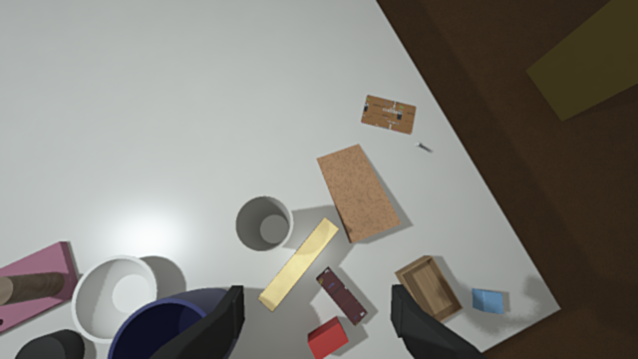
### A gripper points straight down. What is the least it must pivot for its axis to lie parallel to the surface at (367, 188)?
around 78 deg

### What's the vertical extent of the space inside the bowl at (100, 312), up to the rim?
around 0.031 meters

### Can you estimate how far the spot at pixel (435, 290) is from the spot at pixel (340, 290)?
around 0.138 meters

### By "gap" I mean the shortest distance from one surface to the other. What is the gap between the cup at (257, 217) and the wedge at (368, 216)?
around 0.071 meters

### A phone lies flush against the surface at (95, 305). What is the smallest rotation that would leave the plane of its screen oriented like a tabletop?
around 49 deg

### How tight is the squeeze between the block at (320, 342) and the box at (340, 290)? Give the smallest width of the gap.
around 0.011 meters

